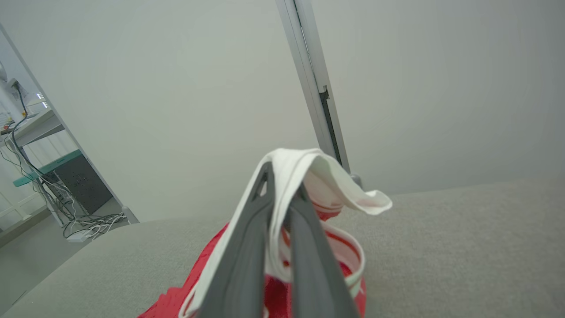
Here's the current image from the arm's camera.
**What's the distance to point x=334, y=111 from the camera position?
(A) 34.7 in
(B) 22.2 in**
B

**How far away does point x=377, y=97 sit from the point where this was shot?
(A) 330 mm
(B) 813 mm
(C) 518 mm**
C

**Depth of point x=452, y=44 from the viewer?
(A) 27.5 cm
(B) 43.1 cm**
B

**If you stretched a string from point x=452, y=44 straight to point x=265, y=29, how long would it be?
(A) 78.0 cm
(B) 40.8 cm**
B

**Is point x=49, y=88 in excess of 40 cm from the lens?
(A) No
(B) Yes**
B

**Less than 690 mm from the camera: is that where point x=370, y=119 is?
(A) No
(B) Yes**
B

